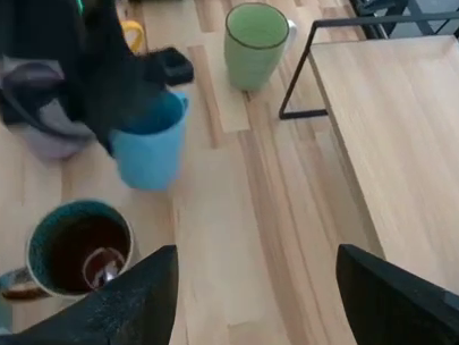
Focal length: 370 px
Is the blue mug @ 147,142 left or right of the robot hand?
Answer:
left
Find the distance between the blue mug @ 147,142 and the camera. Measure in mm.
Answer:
382
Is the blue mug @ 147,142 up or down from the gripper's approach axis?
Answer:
down
